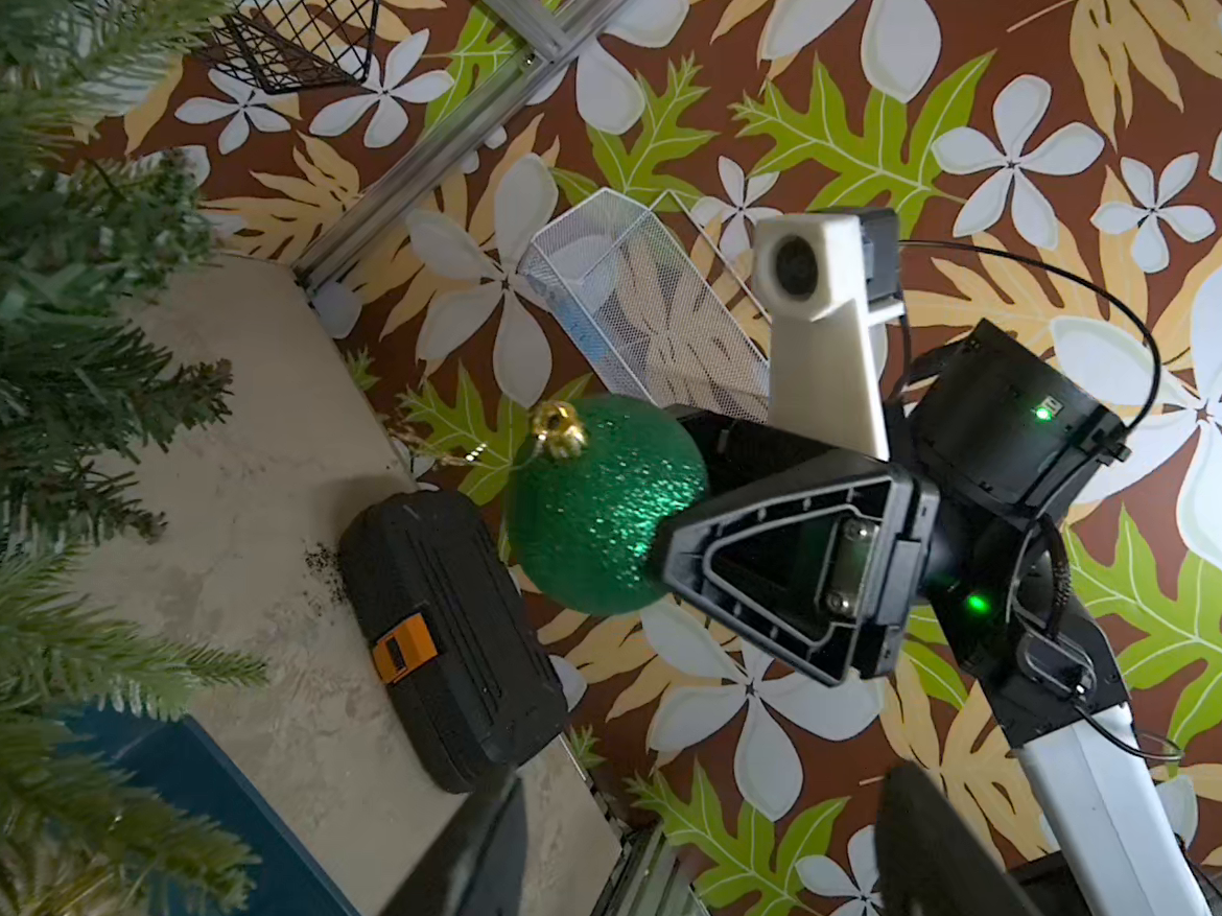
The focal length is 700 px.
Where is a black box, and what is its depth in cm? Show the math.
Pixel: (462, 665)
Opposite edges: (377, 669), (521, 601)
Size in pixels = sqrt((521 - 377)^2 + (669 - 601)^2) = 159 px
Physical size ≈ 13.8 cm
Depth = focal length * physical size / size in pixels = 700 * 13.8 / 159 = 60.8 cm
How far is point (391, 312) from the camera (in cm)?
85.0
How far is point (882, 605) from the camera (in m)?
0.223
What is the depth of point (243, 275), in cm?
72.1
